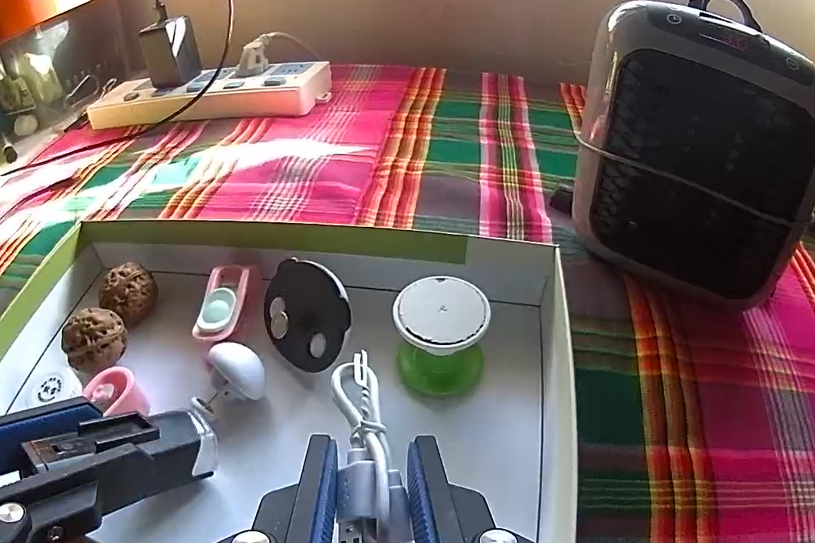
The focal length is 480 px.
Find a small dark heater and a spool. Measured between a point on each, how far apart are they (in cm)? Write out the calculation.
Small dark heater: pixel (707, 138), depth: about 14.6 cm
Spool: pixel (441, 318), depth: about 16.2 cm
Difference across the image: about 13.2 cm
Depth difference = 16.2 - 14.6 = 1.6 cm
Straight-line distance = sqrt(difference across the image^2 + depth difference^2) = sqrt(13.2^2 + 1.6^2) = 13.3 cm
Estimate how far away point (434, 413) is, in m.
0.174
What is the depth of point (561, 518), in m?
0.120
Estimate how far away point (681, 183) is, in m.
0.164
